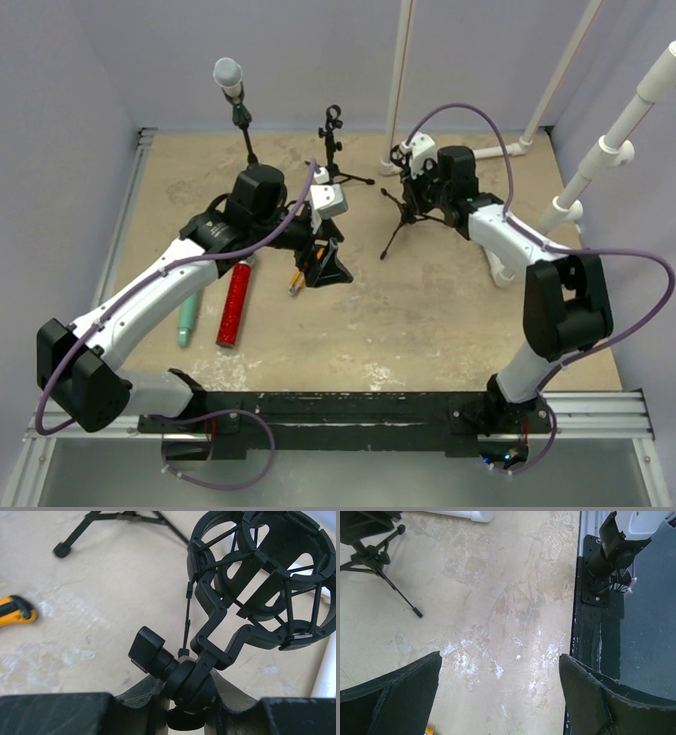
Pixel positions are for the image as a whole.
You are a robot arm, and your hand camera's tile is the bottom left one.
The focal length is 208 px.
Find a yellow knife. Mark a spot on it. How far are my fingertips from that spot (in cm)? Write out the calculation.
Where the fingertips would meet: pixel (186, 665), depth ~ 14.8 cm
Yellow knife: pixel (4, 613), depth ~ 23.9 cm
Forward = object depth - fingertip depth = 23.9 - 14.8 = 9.1 cm
Right of the fingertips ~ -21.4 cm
Down from the fingertips ~ -4.4 cm
Distance = sqrt(forward**2 + right**2 + down**2) = sqrt(9.1**2 + (-21.4)**2 + (-4.4)**2) = 23.7 cm
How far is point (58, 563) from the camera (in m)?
0.273
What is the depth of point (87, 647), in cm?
26.1
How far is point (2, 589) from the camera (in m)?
0.260
